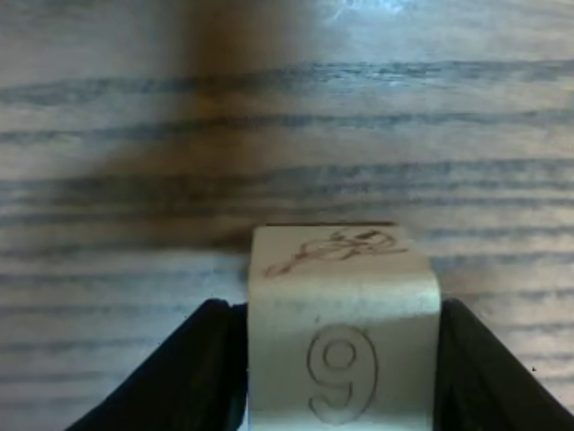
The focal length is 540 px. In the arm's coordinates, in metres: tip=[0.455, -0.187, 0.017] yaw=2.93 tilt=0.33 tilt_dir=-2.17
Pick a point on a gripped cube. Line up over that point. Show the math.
Gripped cube: pixel (341, 280)
Where the gripper would land: (315, 330)
Error right in the image: about 0.003 m
Error up in the image: about 0.013 m
Image right, in the arm's axes = (cos(yaw), sin(yaw)) = (cos(2.93), sin(2.93)) = (-0.978, 0.210)
Image up, in the arm's axes = (-sin(yaw), cos(yaw)) = (-0.210, -0.978)
Move = error right * image right + error up * image up = 0.003 * (-0.978, 0.210) + 0.013 * (-0.210, -0.978) = (-0.006, -0.012) m
Goal = tip + move = (0.455, -0.187) + (-0.006, -0.012) = (0.449, -0.199) m
Distance to move = sqrt((-0.006)^2 + (-0.012)^2) = 0.013 m
Lined up already (within 0.02 m)? 0.013 < 0.02, so yes
